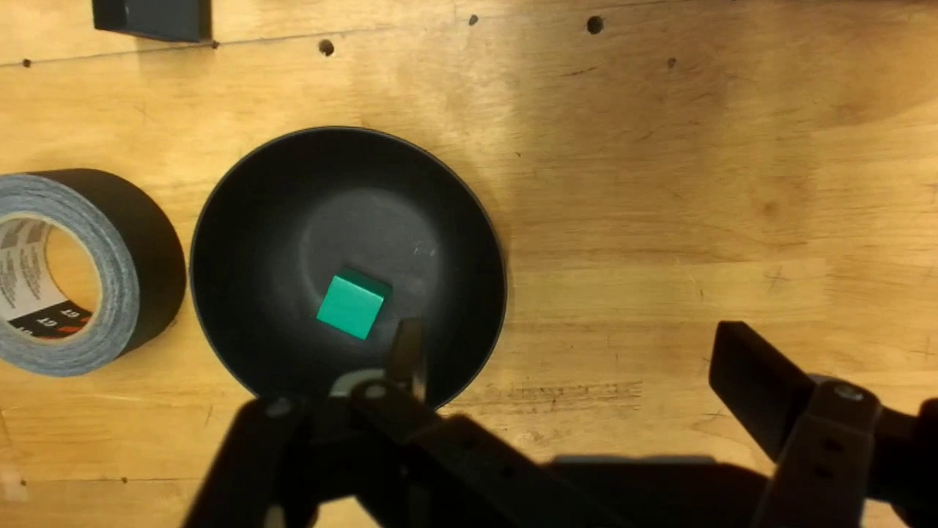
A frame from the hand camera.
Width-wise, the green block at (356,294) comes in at 3 centimeters.
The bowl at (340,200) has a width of 17 centimeters.
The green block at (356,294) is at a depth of 33 centimeters.
